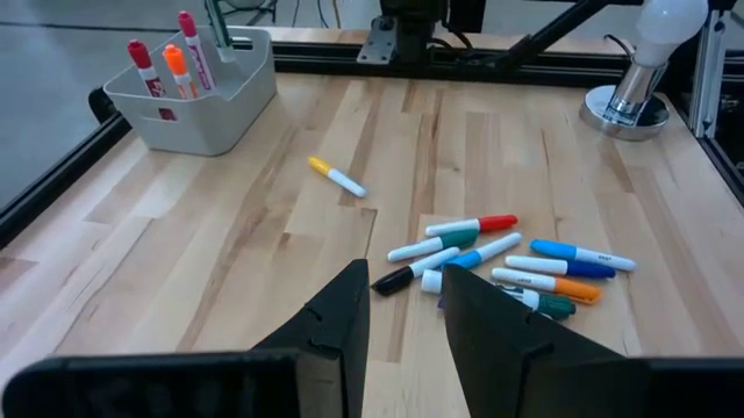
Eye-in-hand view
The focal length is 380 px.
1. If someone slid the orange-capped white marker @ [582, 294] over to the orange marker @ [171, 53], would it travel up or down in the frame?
Up.
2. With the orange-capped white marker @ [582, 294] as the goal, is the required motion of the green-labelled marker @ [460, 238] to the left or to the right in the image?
Right.
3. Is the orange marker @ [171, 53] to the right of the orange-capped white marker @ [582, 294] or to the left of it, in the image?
Left.
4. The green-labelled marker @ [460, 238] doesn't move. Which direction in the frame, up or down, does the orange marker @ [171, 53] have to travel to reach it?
Down.
